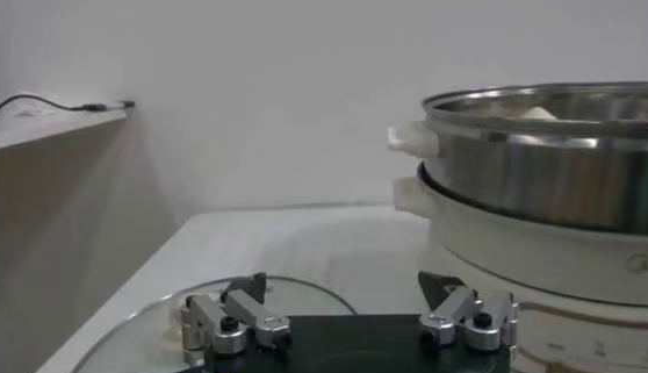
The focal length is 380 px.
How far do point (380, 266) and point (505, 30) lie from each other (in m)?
0.44

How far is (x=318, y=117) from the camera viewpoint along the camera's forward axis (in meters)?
0.69

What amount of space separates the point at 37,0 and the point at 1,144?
1.160 ft

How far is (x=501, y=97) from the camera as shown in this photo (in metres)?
0.46

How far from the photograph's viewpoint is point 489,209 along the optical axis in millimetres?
294

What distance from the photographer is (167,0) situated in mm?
646

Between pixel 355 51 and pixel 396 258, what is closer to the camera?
pixel 396 258

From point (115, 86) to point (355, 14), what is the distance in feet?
1.48

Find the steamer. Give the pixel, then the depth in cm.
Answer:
(553,194), 25.6 cm

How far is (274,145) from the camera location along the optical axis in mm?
711

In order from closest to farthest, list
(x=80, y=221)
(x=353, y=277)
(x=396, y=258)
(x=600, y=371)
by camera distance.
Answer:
(x=600, y=371) < (x=353, y=277) < (x=396, y=258) < (x=80, y=221)

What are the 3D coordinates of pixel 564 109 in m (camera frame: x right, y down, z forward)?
(0.287, -0.091, 0.452)

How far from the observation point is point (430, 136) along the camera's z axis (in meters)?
0.34

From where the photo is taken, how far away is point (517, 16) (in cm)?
61.4

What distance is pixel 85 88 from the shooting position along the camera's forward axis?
700mm

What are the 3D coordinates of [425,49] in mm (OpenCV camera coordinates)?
(170, -229, 640)

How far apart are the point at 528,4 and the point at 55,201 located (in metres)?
0.95
